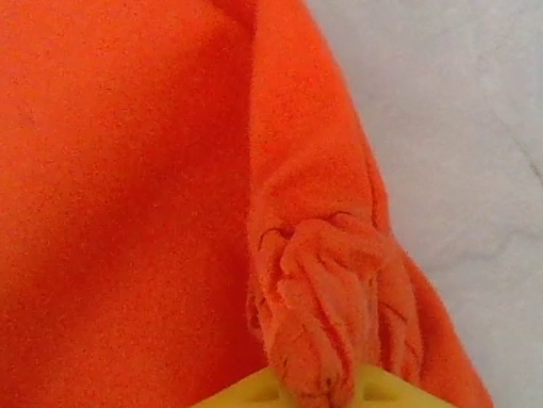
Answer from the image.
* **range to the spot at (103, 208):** 133 mm
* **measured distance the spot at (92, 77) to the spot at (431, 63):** 83 mm
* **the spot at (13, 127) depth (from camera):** 132 mm
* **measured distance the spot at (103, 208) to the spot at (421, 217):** 77 mm
